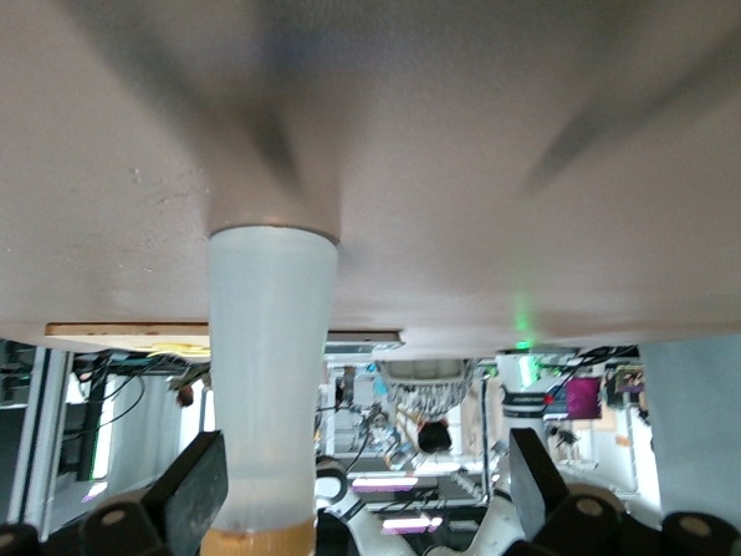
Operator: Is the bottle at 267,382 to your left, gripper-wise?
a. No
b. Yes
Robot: b
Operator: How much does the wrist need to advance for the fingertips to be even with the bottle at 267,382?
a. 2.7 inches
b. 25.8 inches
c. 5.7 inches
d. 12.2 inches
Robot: a
